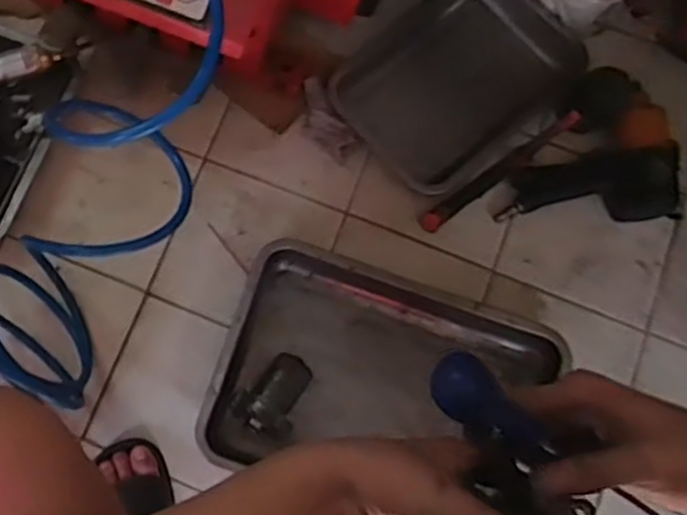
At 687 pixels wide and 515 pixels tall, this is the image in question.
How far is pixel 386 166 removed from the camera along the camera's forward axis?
1.087 m

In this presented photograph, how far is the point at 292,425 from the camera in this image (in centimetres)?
96.9

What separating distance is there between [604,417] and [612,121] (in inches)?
29.31

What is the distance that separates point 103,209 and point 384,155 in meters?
0.382

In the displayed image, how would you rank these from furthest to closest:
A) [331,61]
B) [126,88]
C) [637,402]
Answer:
[331,61] > [126,88] > [637,402]

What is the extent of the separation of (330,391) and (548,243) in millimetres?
367

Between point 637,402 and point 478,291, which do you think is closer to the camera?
point 637,402

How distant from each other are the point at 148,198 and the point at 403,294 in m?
0.361

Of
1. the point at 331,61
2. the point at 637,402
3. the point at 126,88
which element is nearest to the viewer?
the point at 637,402

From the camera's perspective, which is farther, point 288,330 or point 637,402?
point 288,330

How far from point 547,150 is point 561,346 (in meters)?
0.277

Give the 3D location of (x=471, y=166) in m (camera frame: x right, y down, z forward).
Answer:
(0.155, -0.119, 1.118)

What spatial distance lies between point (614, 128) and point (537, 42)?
0.156 meters

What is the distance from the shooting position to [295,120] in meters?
1.100

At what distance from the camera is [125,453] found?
922 millimetres

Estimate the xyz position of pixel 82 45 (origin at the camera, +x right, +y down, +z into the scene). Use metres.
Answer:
(-0.356, -0.291, 1.043)

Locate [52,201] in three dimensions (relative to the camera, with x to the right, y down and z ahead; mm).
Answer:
(-394, -76, 1019)

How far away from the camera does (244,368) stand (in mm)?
1020

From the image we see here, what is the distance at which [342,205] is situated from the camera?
1.100 meters

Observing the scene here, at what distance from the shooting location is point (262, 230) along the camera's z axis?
1.067 metres

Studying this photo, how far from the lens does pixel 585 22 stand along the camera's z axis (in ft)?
3.896

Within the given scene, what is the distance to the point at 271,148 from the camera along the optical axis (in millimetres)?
1102
